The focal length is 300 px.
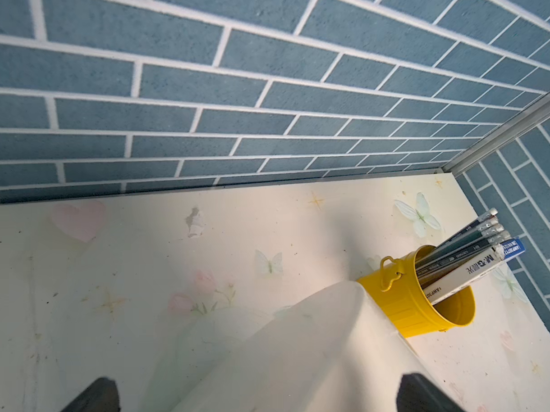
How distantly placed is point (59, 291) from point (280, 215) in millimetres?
281

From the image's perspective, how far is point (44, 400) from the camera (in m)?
0.243

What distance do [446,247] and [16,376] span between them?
449 millimetres

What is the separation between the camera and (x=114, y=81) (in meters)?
0.240

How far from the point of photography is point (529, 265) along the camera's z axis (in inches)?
27.87

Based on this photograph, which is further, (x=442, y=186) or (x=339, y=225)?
(x=442, y=186)

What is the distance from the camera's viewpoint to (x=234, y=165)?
1.369 feet

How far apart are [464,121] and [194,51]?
0.547 m

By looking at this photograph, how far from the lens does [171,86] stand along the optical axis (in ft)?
0.872

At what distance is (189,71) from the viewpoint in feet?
0.851

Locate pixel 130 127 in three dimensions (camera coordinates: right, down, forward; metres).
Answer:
(-0.142, -0.072, 0.289)

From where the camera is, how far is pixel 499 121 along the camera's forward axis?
0.668 m

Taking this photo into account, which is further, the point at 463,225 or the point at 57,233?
the point at 463,225

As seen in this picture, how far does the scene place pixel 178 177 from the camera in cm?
39.0

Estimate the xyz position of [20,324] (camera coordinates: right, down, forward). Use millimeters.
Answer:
(-228, 99, 257)

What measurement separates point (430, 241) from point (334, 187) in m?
0.225

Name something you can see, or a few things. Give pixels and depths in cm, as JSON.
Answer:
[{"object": "yellow bucket", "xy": [422, 307], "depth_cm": 35.4}]

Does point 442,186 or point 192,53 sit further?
point 442,186
